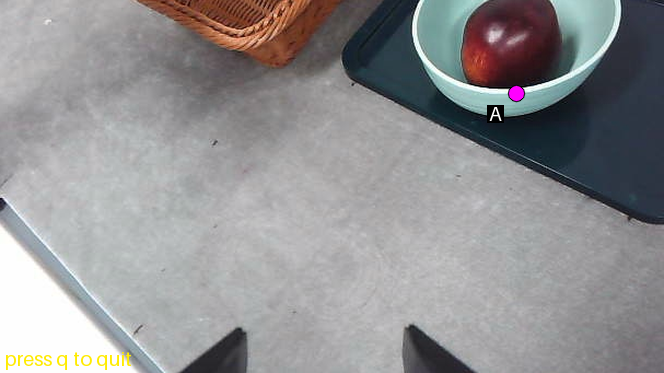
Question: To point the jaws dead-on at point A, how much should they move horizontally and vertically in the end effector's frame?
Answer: right: 11.1 cm, then up: 4.0 cm

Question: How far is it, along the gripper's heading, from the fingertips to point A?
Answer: 18.8 cm

